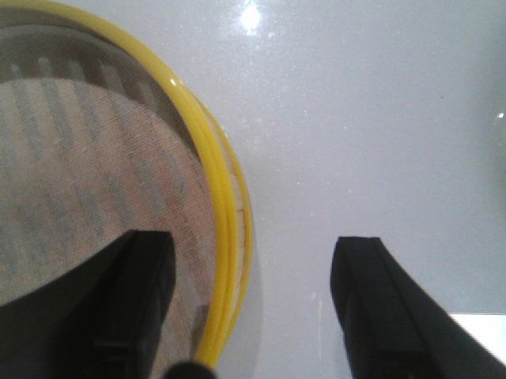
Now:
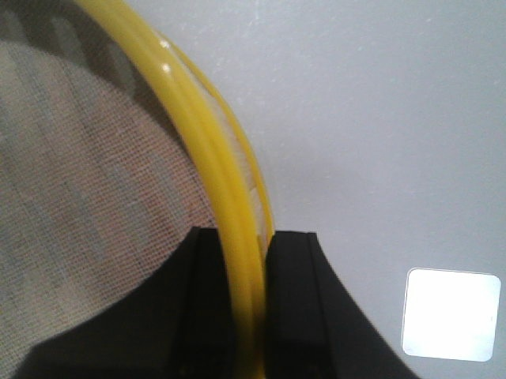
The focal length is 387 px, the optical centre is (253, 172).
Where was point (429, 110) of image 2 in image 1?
[389, 114]
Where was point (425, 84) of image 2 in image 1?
[384, 96]
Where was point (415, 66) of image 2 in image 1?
[375, 84]
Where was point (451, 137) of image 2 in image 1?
[407, 132]
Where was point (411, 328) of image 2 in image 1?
hidden
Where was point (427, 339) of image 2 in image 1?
hidden
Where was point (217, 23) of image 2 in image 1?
[232, 62]
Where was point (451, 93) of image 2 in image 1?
[403, 101]
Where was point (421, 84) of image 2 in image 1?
[381, 96]
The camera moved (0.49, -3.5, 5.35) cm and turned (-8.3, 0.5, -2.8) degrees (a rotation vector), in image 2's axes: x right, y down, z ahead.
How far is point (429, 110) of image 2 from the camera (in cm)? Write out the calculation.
Same point in image 1: (389, 114)
Lens distortion: small
With the camera's turn undone = (389, 114) rotated by (8.3, -0.5, 2.8) degrees = (394, 62)
Disparity in y = 62 - 110 = -48 px
Pixels from centre = 62 - 172 = -110 px
Depth = (focal length × move down - pixels from centre × move ahead) / disparity = (387 × (-3.5) - (-110) × 5.35) / (-48) = (-1354.5 - (-588.5)) / (-48) = -766 / (-48) = 16.0 cm
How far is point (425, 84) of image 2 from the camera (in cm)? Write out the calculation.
Same point in image 1: (384, 96)
Lens distortion: small
With the camera's turn undone = (384, 96) rotated by (8.3, -0.5, 2.8) degrees = (390, 43)
Disparity in y = 43 - 84 = -41 px
Pixels from centre = 43 - 172 = -129 px
Depth = (focal length × move down - pixels from centre × move ahead) / disparity = (387 × (-3.5) - (-129) × 5.35) / (-41) = (-1354.5 - (-690.15)) / (-41) = -664.35 / (-41) = 16.2 cm
